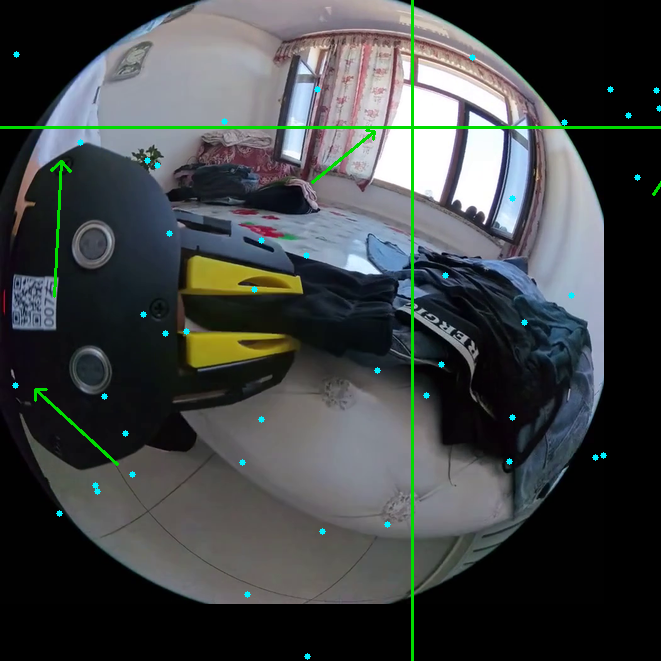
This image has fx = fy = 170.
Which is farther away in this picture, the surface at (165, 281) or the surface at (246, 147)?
Comparing the surface at (165, 281) with the surface at (246, 147), the object at greater depth is the surface at (246, 147).
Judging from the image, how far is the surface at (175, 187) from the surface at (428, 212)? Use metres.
The Euclidean distance from the surface at (175, 187) to the surface at (428, 212) measures 2.64m.
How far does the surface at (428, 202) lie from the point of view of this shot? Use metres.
The distance from the camera to the surface at (428, 202) is 1.34m.
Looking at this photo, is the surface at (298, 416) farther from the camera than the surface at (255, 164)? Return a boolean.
False
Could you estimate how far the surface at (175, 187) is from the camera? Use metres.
The surface at (175, 187) sits 1.32m from the camera.
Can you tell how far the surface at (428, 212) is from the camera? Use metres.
Measured from the camera, the surface at (428, 212) is 1.39m away.
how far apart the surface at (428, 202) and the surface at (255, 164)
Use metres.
Between the surface at (428, 202) and the surface at (255, 164), the distance is 1.85m.
